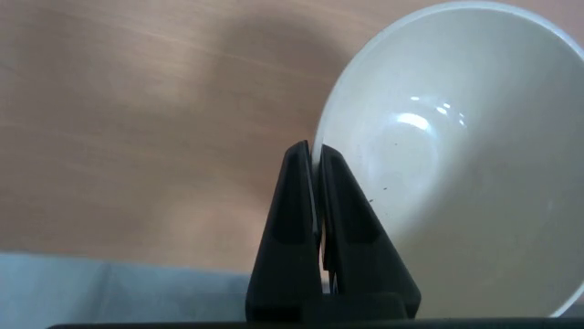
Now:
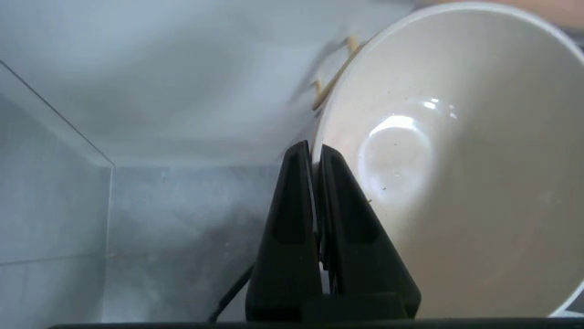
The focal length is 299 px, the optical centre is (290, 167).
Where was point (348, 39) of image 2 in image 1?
hidden
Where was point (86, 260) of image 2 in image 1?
out of view
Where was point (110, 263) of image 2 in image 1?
out of view
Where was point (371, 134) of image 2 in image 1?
moved
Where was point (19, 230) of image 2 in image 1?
out of view
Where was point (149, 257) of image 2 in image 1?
out of view
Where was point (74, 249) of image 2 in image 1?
out of view
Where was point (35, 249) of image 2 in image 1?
out of view
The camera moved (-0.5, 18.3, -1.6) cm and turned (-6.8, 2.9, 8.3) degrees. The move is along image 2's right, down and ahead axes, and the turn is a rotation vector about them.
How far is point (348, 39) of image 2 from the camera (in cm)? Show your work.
Match in image 1: hidden, so can't triangulate
Depth by eye: about 30.1 cm
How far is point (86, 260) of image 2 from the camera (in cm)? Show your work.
Match in image 1: out of view, so can't triangulate
Depth by eye: about 63.4 cm
